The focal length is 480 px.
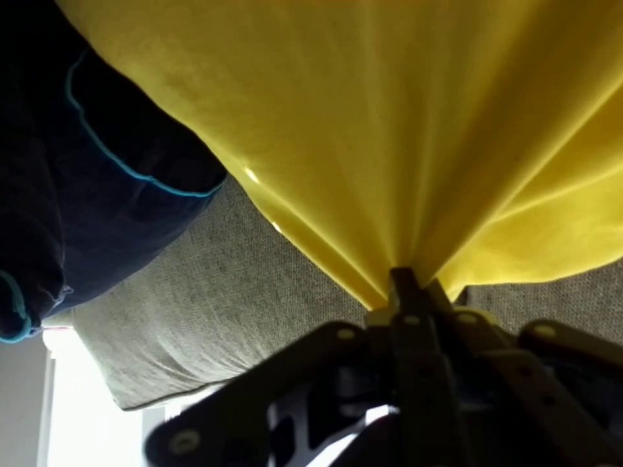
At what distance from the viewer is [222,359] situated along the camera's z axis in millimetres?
599

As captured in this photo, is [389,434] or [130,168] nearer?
[389,434]

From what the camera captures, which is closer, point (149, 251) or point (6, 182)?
point (6, 182)

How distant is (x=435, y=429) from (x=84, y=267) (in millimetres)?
442

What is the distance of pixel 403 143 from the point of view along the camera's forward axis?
15.7 cm

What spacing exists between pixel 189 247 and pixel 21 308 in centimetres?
27.9

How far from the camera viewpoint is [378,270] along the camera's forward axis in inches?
6.45

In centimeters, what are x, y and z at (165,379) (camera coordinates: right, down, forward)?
(-21.8, 21.9, 72.2)

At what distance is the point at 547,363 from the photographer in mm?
111

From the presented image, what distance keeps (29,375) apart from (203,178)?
1836mm

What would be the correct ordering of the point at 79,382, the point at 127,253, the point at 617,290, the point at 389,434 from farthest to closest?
1. the point at 79,382
2. the point at 127,253
3. the point at 617,290
4. the point at 389,434

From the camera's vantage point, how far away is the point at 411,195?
0.16m

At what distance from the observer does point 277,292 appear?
47.9 cm

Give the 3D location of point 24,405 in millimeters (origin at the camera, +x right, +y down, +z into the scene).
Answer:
(-1093, 658, 1855)

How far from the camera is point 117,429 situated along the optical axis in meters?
1.68

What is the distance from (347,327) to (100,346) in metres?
0.72

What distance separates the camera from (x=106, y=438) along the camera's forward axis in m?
1.70
